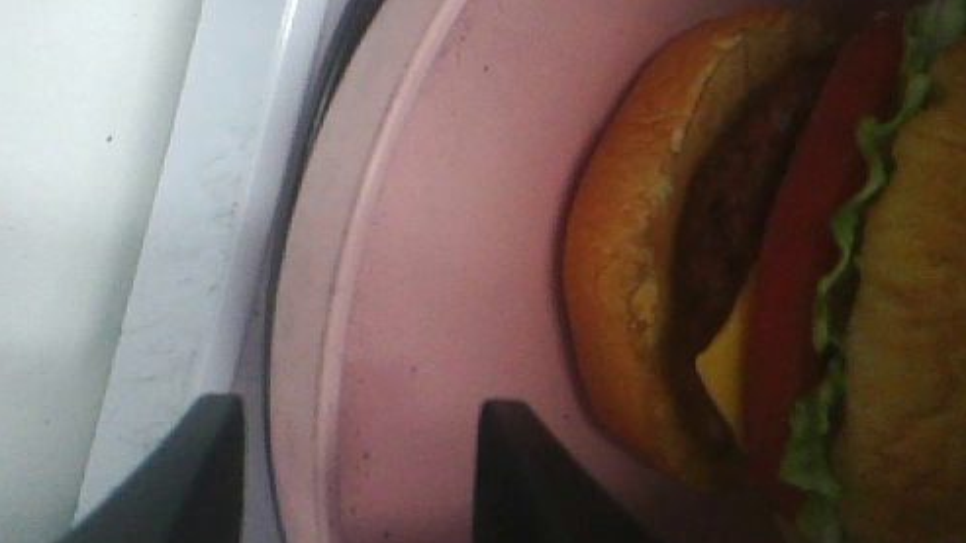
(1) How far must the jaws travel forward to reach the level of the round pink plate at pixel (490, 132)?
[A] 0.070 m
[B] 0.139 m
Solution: A
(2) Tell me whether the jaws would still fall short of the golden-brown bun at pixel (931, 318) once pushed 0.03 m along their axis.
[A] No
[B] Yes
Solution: A
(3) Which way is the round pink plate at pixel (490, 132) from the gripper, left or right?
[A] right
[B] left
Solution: A
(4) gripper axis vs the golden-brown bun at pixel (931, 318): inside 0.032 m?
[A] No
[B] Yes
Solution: A
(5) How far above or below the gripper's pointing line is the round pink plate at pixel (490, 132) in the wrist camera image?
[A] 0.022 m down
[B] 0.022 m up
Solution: B
